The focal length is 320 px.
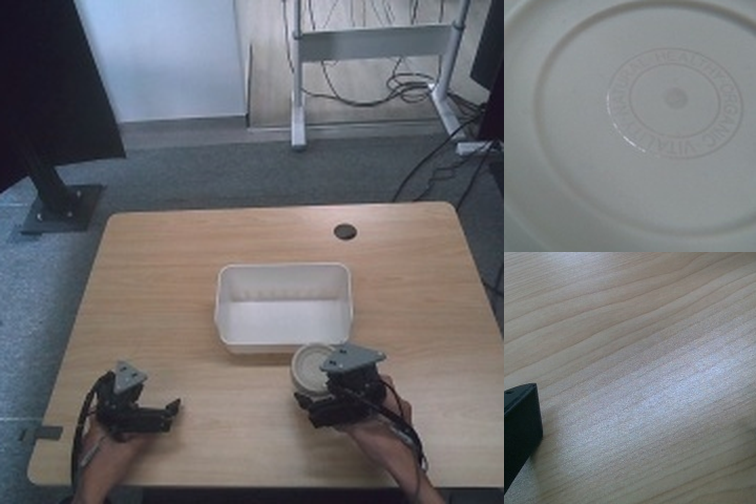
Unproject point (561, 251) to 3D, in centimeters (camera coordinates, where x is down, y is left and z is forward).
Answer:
(2.4, 1.3, 5.9)

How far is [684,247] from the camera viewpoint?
63 mm

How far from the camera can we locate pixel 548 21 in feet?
0.287

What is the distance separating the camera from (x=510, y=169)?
68 millimetres

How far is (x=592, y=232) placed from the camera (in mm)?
64

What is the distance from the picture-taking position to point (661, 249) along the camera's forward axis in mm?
63

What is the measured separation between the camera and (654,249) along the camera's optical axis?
6.2cm

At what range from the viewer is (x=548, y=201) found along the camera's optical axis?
0.066m

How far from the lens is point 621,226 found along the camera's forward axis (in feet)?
0.215

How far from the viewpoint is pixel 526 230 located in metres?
0.060
